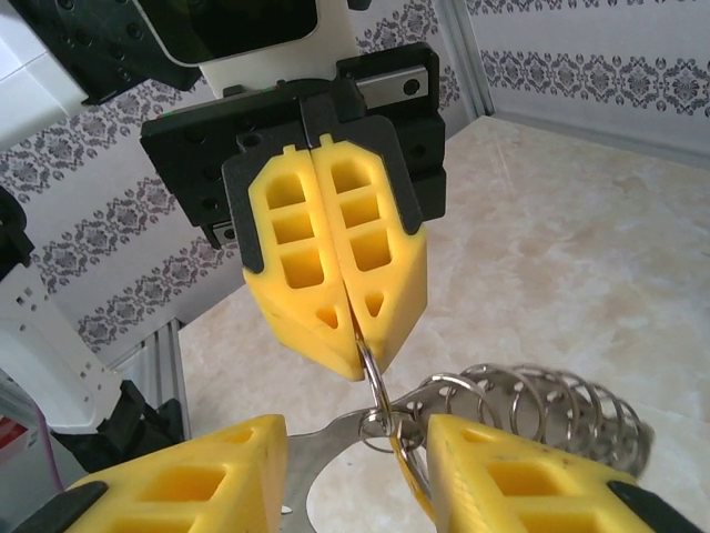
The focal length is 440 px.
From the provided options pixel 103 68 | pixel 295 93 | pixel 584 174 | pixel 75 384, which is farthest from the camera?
pixel 584 174

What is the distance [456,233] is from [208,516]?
23.79 inches

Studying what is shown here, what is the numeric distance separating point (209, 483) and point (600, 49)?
0.705 meters

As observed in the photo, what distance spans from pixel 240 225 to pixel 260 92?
5.0 cm

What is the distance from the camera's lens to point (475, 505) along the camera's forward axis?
60 millimetres

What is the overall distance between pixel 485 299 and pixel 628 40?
0.373 metres

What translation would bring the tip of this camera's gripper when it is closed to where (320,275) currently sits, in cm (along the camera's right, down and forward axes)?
(-1.0, -3.4, 2.9)

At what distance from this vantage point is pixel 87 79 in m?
0.202

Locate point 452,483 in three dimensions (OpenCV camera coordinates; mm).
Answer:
(16, 36, 73)

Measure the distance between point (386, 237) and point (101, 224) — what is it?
72.3 centimetres

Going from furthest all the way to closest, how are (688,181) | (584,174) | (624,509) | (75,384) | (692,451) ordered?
(584,174) → (688,181) → (75,384) → (692,451) → (624,509)

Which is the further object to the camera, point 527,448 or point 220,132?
point 220,132

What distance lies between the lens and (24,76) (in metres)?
0.204

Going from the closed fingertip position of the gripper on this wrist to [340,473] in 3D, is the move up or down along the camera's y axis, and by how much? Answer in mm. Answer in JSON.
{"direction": "down", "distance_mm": 171}

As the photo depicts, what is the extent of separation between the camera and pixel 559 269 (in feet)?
1.646

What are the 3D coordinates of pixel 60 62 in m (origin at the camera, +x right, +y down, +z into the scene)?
(-0.134, -0.095, 0.197)

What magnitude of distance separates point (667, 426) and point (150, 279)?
758mm

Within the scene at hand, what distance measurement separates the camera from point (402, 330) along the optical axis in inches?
4.65

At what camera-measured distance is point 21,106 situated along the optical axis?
21.8 cm

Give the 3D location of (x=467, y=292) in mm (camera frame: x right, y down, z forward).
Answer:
(139, 27, 541)

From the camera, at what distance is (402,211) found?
0.119 m

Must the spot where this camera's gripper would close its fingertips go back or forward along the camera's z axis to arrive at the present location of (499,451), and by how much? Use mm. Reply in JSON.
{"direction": "back", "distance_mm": 21}

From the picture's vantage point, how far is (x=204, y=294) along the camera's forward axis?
2.721 ft

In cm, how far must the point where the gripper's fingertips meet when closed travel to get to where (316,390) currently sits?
46.3

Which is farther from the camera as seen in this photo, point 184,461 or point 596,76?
point 596,76

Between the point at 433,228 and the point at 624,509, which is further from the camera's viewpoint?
the point at 433,228

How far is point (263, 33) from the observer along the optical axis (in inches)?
4.77
